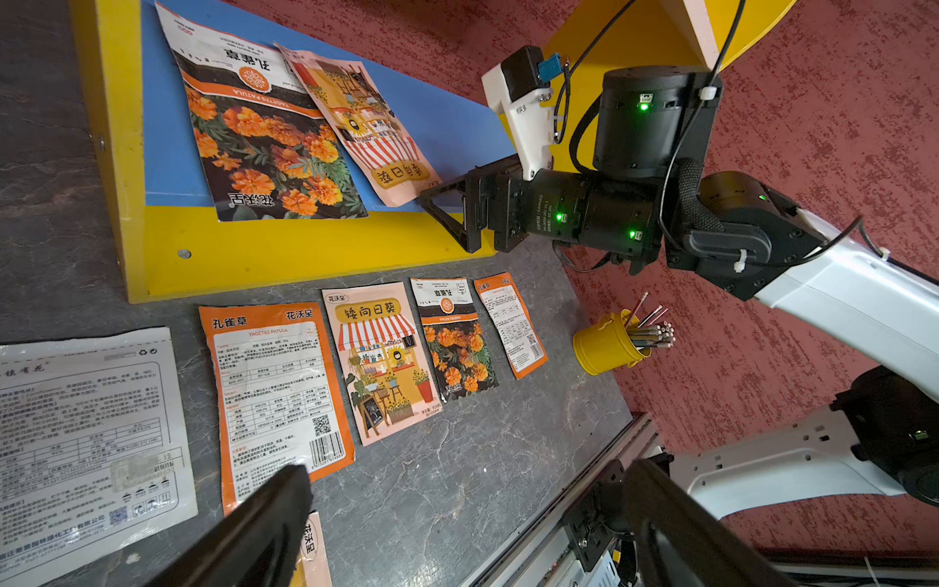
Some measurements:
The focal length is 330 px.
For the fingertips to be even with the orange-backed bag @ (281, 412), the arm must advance 168 mm.
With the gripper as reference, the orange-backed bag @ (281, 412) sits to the left.
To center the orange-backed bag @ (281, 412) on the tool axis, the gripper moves 174 mm to the left and 149 mm down.
